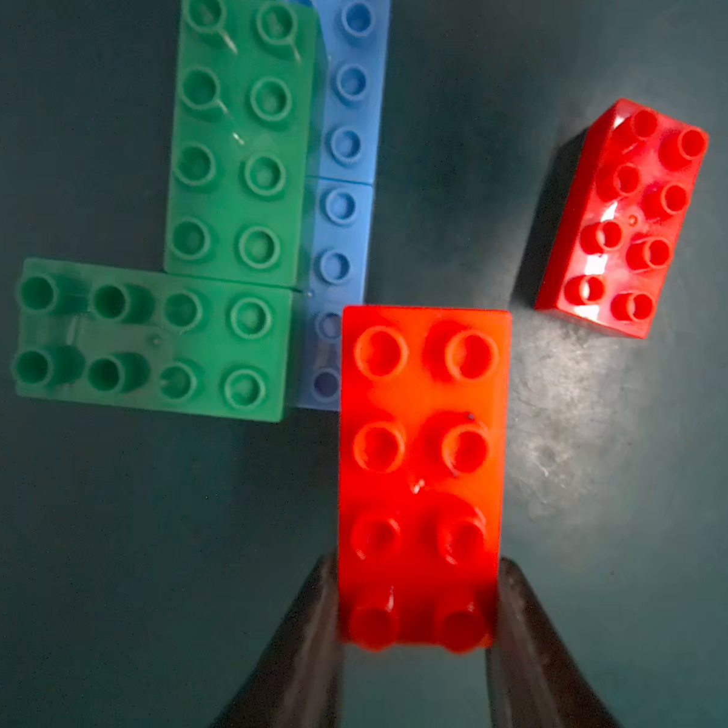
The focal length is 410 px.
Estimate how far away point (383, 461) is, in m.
0.07
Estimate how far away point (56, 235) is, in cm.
12.7
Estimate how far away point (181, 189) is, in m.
0.09
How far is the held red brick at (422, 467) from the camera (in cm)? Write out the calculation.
Real size: about 5.9 cm
Opposite edges: (417, 645), (427, 308)
Apparent size = sqrt((427 - 417)^2 + (645 - 308)^2) = 337 px
Depth = focal length * real size / apparent size = 410 * 5.9 / 337 = 7.2 cm
